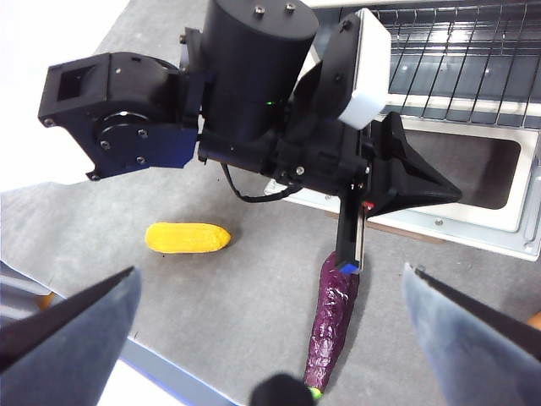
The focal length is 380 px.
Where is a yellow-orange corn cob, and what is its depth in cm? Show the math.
Location: (188, 238)
Endpoints: (144, 238), (231, 238)
Apparent size = 231 - 144 = 87 px
True size ~ 12.7 cm
Distance from the camera = focal length * true size / apparent size = 380 * 12.7 / 87 = 55.5 cm
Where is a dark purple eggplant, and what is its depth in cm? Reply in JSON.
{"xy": [334, 323], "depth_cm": 38.8}
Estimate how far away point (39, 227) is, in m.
0.710
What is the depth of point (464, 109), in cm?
43.3
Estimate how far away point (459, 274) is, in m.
0.396
